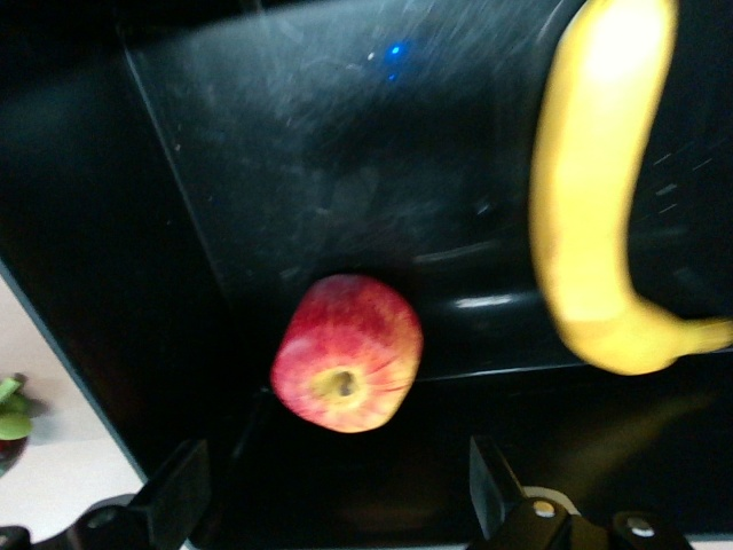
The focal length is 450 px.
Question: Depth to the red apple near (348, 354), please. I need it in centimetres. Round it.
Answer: The depth of the red apple near (348, 354) is 19 centimetres.

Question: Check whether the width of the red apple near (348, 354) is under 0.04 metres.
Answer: No.

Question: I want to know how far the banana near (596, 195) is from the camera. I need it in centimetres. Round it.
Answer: The distance from the camera to the banana near (596, 195) is 18 centimetres.

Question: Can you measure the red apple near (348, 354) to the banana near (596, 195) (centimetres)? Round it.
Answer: The segment joining the red apple near (348, 354) and the banana near (596, 195) has a length of 12 centimetres.

